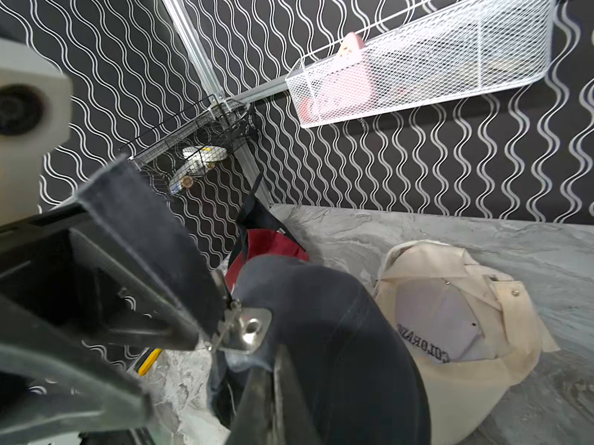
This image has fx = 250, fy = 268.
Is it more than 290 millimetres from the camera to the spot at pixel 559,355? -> yes
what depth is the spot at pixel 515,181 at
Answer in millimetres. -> 553 millimetres
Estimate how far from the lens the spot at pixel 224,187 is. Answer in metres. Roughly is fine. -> 0.90 metres
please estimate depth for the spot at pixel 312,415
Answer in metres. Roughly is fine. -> 0.11 metres
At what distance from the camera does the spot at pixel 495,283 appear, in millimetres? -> 410 millimetres
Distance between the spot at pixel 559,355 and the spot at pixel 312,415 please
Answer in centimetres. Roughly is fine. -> 46 centimetres
